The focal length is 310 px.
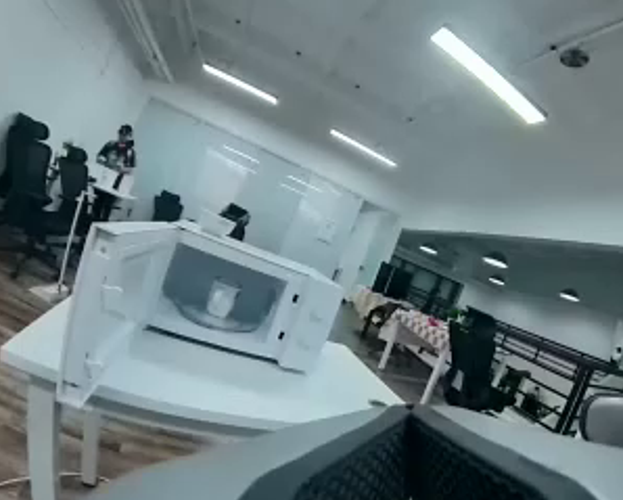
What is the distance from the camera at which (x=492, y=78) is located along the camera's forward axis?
1980 millimetres

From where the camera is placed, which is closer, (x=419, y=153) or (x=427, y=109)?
(x=427, y=109)

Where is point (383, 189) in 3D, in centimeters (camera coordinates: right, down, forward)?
(132.6, -116.1, 580.4)

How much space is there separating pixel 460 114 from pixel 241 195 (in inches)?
151.40

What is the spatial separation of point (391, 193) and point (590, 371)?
4.456 meters

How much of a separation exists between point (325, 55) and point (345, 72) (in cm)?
41.8

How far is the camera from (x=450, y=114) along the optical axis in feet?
13.817

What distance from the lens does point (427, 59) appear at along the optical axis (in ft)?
11.046

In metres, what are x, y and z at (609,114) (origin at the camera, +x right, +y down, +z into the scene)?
(3.056, -1.539, 2.225)

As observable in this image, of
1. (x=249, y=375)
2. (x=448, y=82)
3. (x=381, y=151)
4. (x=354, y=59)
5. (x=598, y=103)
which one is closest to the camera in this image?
(x=249, y=375)

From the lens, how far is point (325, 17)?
3555 millimetres

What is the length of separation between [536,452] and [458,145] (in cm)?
565.5

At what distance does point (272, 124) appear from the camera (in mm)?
5689

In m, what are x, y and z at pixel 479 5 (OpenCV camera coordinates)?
(1.394, -2.325, 2.204)

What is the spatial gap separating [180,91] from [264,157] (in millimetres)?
1969

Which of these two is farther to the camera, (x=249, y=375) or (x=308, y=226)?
(x=308, y=226)

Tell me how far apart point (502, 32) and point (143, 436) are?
3.698m

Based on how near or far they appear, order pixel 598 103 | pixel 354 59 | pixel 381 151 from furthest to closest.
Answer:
pixel 381 151 → pixel 354 59 → pixel 598 103

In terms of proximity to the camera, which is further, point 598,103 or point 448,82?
point 448,82

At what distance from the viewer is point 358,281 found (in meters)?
5.610

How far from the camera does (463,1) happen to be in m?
2.273

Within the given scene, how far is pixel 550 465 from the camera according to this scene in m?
0.048

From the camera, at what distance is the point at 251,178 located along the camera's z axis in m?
5.648
